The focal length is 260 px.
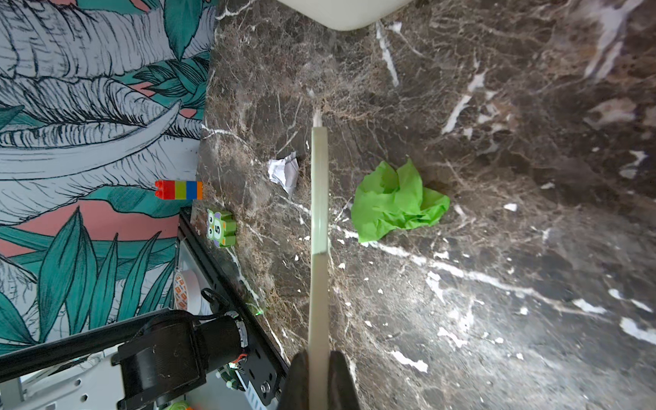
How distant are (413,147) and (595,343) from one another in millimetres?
148

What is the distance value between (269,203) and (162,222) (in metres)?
0.369

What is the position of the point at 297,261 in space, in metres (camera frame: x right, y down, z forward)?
(-0.037, 0.064, 0.305)

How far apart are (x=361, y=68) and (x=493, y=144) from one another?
0.127 meters

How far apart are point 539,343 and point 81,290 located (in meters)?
0.723

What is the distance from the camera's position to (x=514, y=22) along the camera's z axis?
0.164 metres

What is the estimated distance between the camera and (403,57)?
0.211m

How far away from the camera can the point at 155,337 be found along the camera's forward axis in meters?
0.286

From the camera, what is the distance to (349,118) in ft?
0.812

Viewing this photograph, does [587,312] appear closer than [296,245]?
Yes

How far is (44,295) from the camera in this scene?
45.7 centimetres

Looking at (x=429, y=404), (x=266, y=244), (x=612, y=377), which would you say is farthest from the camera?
(x=266, y=244)

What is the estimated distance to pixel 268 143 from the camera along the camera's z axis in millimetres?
336

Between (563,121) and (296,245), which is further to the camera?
(296,245)

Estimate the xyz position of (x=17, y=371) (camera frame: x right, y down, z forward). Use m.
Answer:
(-0.598, 0.298, 0.451)

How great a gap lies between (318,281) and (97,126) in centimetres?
52.1

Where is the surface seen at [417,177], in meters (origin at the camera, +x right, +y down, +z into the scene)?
(0.060, -0.017, 0.181)

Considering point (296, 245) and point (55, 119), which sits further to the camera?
point (55, 119)

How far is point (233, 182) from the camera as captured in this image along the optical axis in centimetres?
40.3

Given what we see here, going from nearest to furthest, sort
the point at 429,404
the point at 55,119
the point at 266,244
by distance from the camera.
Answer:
the point at 429,404 < the point at 266,244 < the point at 55,119

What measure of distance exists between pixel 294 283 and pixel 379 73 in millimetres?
226

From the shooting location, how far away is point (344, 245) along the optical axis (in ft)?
0.838

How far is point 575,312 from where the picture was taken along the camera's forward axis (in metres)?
0.147
